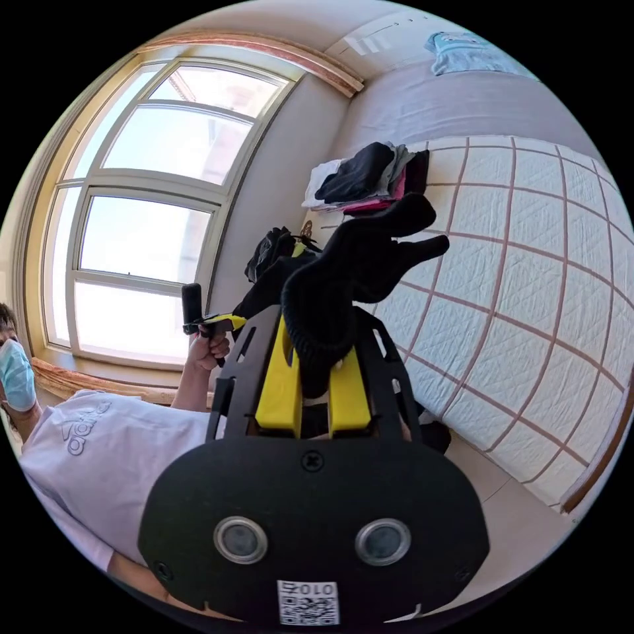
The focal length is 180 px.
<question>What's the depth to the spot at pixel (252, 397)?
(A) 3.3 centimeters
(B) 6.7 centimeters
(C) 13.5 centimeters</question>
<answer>B</answer>
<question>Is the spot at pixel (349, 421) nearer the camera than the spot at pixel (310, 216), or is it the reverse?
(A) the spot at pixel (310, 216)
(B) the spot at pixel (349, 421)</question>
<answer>B</answer>
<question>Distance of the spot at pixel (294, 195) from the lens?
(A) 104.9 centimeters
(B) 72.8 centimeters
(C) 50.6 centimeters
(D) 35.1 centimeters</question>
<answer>A</answer>
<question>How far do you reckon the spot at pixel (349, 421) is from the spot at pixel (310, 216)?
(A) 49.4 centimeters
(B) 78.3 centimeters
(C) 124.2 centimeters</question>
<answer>C</answer>
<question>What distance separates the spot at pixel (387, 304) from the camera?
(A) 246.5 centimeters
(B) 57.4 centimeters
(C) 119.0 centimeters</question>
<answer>B</answer>
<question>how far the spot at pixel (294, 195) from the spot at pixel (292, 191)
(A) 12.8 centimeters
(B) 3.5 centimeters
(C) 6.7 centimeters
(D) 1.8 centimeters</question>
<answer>B</answer>
